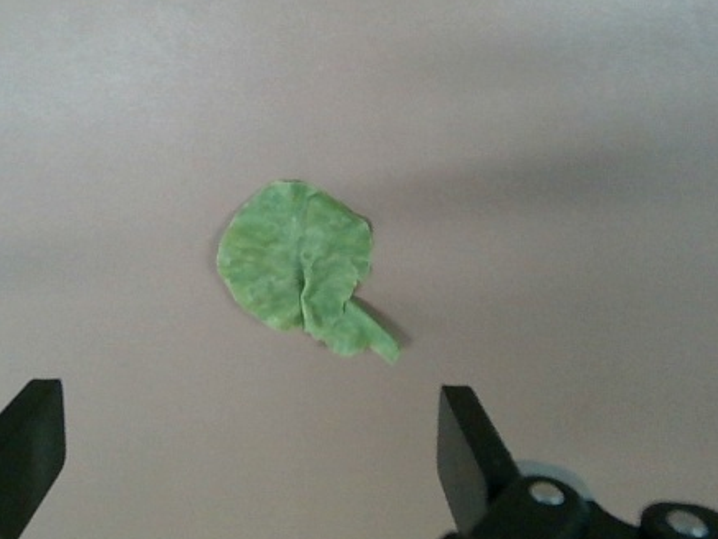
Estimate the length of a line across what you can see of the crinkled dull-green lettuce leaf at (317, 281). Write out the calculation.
Actual span ≈ 9.6 cm
Opposite edges: (294, 328), (352, 212)
Apparent span = sqrt((352 - 294)^2 + (328 - 212)^2) = 130 px
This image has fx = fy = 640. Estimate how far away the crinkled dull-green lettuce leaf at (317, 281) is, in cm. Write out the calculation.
Depth = focal length * actual span / apparent span = 640 * 9.6 / 130 = 47.3 cm
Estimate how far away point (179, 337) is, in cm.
47.4
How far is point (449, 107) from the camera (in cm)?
43.7
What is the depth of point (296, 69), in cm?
43.7
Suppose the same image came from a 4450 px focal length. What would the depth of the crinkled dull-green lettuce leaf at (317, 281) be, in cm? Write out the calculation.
Depth = focal length * actual span / apparent span = 4450 * 9.6 / 130 = 328.6 cm
